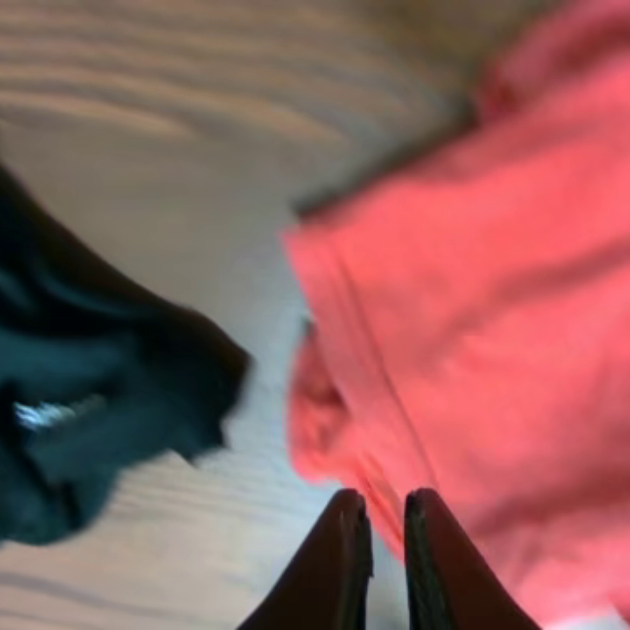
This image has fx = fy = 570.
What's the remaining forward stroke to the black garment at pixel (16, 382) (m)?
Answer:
~0.129 m
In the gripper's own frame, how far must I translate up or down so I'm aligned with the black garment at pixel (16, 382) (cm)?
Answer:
down 5.7 cm
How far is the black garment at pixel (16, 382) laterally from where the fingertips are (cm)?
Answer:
left 15.5 cm
